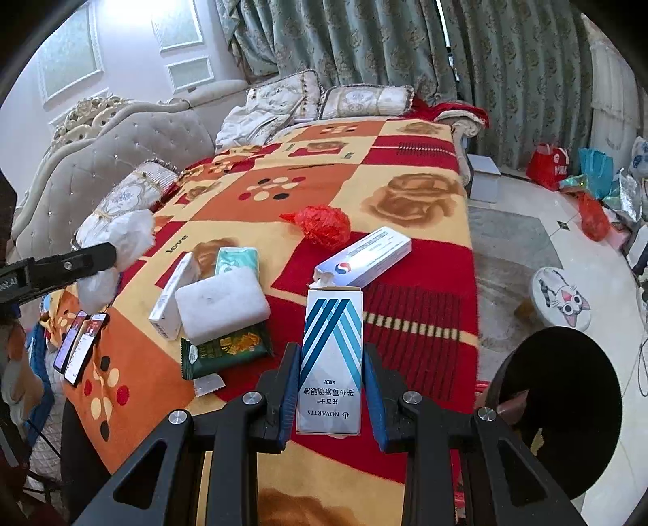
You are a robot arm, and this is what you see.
In three-dimensional space, how far apart are the white-and-blue box at (366, 257) and the green wrapper at (227, 352)? Roughly is fine.
0.18 m
From the camera, how far is the small blue-striped carton at (331, 356)? Roughly is fine.
0.11 m
Range to the white sponge block at (222, 304)? Roughly is fine.
0.23 m
which one is more distant the green wrapper at (227, 352) or the spot at pixel (378, 478)
the green wrapper at (227, 352)
